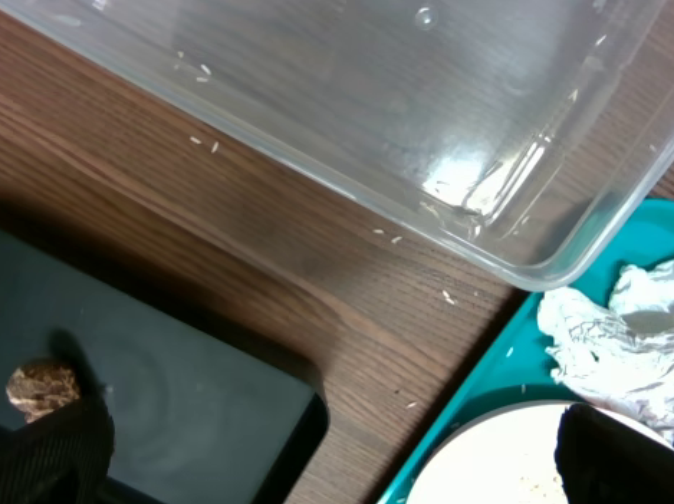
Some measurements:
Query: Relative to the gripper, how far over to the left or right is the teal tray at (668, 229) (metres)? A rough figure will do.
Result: right by 0.19
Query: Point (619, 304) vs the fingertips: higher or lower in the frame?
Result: higher
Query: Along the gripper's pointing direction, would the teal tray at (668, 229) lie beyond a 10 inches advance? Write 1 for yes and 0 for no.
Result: 0
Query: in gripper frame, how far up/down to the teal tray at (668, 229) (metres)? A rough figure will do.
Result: down by 0.03
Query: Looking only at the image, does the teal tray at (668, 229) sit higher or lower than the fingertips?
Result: higher
